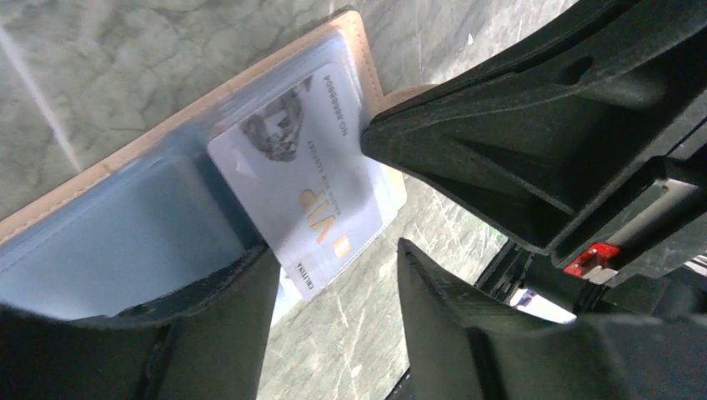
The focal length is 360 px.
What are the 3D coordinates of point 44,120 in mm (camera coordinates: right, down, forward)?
(-78, -21, 90)

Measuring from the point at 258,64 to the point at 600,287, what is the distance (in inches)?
13.39

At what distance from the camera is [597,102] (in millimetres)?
98

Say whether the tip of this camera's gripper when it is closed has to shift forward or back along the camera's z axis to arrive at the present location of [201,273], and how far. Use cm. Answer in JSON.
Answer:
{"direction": "back", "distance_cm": 2.2}

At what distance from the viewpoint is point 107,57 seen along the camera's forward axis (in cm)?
9.4

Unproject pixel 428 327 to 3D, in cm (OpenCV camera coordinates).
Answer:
(1.9, 3.1, 8.9)

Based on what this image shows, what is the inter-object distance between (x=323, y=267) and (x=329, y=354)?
0.08 metres

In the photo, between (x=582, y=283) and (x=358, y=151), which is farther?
(x=582, y=283)

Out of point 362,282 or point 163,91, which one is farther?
point 362,282

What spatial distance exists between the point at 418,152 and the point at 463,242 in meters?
0.17

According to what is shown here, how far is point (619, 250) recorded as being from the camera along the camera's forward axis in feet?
0.36

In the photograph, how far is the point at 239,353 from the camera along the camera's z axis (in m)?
0.10

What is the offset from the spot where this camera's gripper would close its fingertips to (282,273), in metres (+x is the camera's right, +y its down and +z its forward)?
(-0.025, 0.014, 0.009)

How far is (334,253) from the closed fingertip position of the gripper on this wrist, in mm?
16

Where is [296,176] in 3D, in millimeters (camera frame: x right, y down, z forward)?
(-21, -10, 133)

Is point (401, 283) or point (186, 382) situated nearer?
point (186, 382)

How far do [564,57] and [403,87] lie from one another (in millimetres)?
84

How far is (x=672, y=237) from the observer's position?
0.09m

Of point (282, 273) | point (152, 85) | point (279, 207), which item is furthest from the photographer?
point (282, 273)

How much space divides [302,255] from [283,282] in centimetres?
2.1

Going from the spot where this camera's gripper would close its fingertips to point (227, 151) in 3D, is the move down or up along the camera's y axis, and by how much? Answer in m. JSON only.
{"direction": "up", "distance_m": 0.033}

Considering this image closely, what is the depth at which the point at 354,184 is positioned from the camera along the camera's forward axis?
0.16 meters

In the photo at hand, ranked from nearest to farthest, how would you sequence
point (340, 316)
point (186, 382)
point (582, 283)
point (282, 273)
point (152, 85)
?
point (186, 382), point (152, 85), point (282, 273), point (340, 316), point (582, 283)

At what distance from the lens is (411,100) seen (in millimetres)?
139

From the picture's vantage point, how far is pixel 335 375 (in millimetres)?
231

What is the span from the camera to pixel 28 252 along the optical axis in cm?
9.7

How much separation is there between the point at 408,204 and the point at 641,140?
0.423ft
